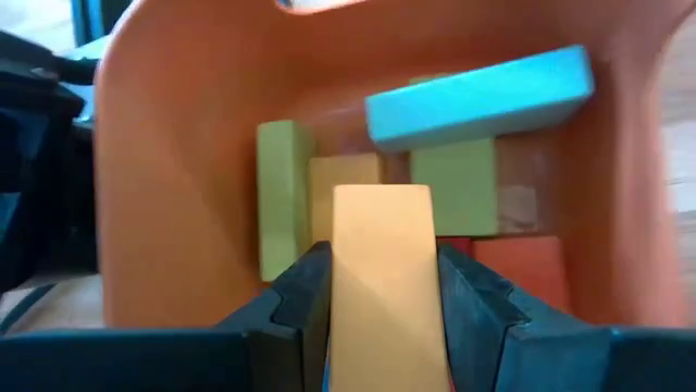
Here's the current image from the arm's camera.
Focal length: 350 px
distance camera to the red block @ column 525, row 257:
12.9 centimetres
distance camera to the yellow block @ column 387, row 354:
8.7 centimetres
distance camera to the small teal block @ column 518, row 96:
11.3 centimetres
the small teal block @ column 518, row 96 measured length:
7.2 centimetres
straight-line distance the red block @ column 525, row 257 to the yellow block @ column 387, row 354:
7.2 centimetres
